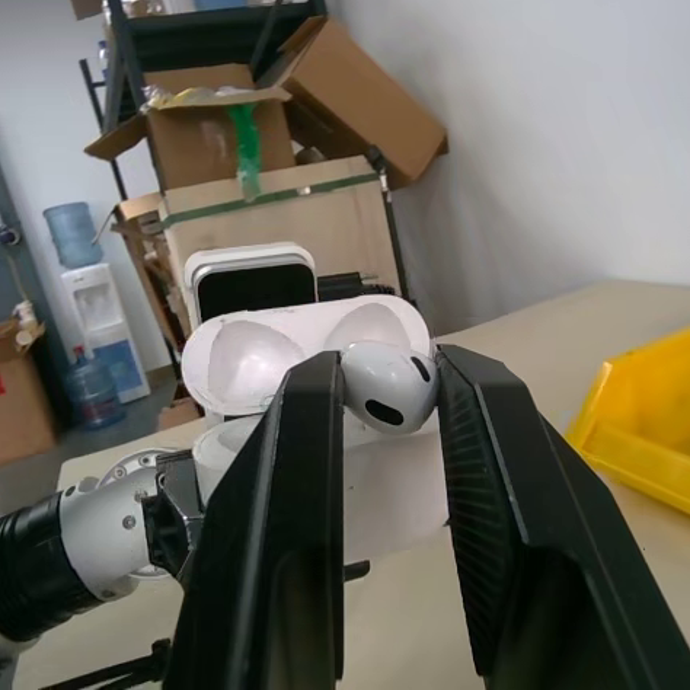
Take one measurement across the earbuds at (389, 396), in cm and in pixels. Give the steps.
Real span ≈ 1.5 cm
Opposite edges: (389, 344), (389, 434)
Span in the image = 434 - 344 = 90 px
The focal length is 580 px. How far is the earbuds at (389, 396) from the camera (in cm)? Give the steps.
Depth = focal length · real span / span in the image = 580 · 1.5 / 90 = 9.7 cm
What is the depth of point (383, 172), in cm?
109.6
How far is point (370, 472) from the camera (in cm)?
11.0
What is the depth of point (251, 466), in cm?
6.7
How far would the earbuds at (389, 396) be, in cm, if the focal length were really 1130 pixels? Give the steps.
Depth = focal length · real span / span in the image = 1130 · 1.5 / 90 = 18.8 cm
